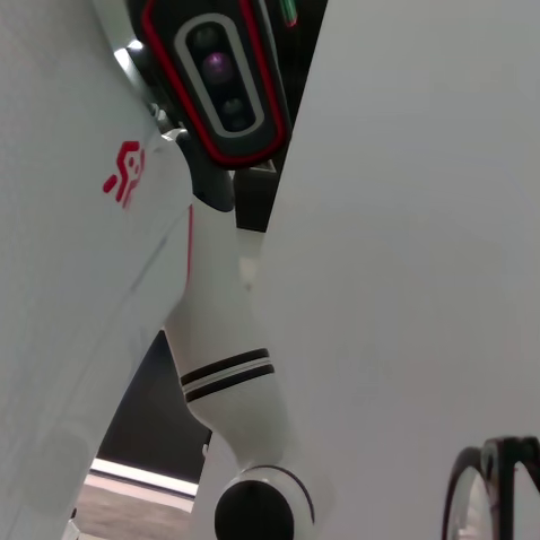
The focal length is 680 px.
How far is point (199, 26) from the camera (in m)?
0.256
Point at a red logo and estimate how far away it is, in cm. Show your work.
Position in the image: (130, 160)
Edge pixels: (115, 196), (139, 144)
Apparent size = sqrt((139 - 115)^2 + (196 - 144)^2) = 57 px
Actual size: about 2.5 cm
Depth = focal length * actual size / apparent size = 680 * 2.5 / 57 = 29.8 cm
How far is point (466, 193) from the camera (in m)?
0.785
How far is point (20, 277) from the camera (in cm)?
24.4
